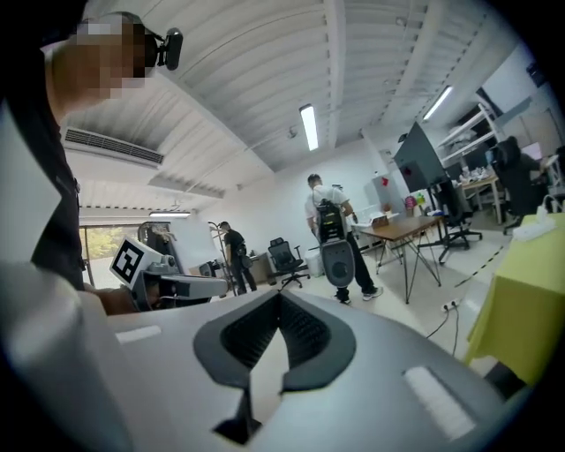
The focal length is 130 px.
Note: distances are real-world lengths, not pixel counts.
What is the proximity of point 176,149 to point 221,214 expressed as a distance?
2422 millimetres

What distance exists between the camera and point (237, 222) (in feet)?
12.10

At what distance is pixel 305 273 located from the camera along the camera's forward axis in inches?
111.04

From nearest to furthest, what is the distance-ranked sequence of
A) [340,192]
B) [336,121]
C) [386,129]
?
[340,192]
[336,121]
[386,129]

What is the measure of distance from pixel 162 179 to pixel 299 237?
3.27 metres

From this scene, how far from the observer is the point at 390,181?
83.39 inches

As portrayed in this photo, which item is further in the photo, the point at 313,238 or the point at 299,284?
the point at 313,238

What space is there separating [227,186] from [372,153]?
12.783 ft

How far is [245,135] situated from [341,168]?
2.25 metres

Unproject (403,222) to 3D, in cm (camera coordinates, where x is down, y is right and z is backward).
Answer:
(-1.8, 140.3, -120.5)

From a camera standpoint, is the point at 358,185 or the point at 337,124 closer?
the point at 337,124

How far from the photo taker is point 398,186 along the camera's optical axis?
235.2 centimetres

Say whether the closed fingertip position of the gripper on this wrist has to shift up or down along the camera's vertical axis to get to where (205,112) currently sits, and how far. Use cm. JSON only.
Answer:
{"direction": "up", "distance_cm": 135.6}

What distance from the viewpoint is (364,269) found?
4.207 ft

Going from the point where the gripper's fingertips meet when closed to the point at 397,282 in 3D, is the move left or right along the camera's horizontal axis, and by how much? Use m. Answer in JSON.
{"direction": "right", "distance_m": 1.447}

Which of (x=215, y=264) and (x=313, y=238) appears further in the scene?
(x=215, y=264)

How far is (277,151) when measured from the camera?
2.75 metres

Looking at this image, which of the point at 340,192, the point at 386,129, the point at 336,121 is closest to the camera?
the point at 340,192

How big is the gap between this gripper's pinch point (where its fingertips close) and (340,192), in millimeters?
1427

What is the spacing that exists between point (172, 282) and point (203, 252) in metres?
1.34

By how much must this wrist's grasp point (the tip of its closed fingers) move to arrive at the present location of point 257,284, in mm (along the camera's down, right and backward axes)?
(1499, -608, -3057)

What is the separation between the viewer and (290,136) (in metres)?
1.92

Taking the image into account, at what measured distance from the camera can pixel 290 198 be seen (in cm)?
326.3

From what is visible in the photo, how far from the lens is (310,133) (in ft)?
6.22

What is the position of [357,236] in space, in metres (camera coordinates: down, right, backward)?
(0.291, 1.769, -2.819)

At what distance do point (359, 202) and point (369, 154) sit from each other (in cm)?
125.2

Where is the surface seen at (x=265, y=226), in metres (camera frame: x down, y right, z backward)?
(0.074, -0.429, -3.462)
